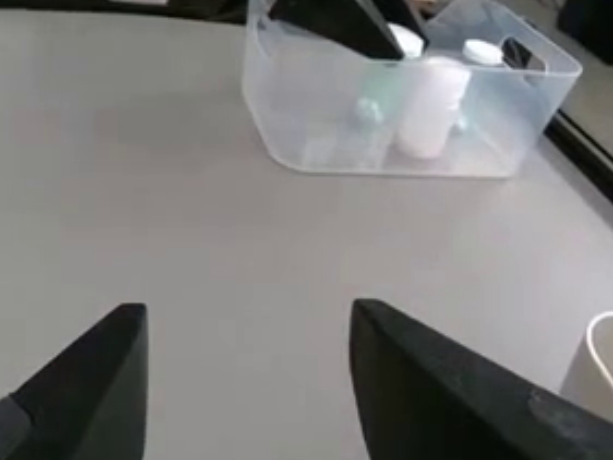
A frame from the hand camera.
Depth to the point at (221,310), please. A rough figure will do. Around 33 centimeters.
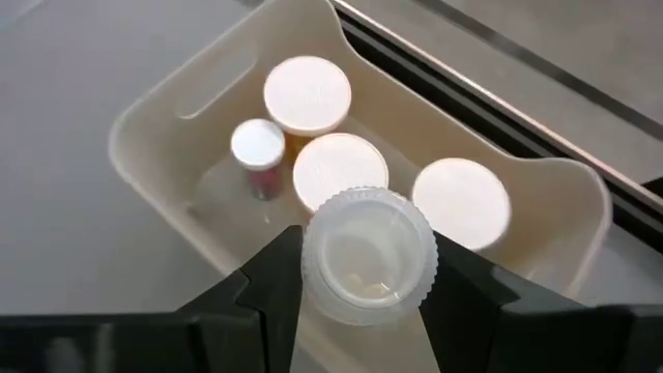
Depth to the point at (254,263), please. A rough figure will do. Around 8 centimeters.
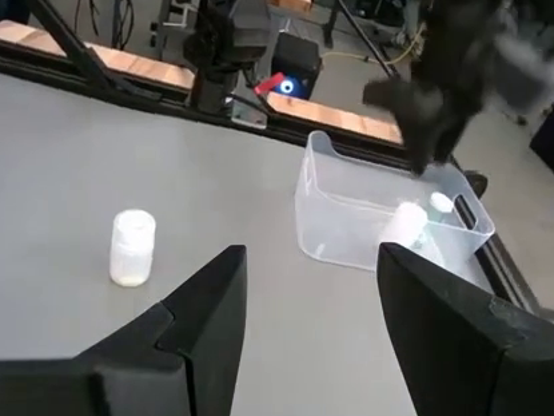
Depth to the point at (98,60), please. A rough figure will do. Around 56 centimeters.
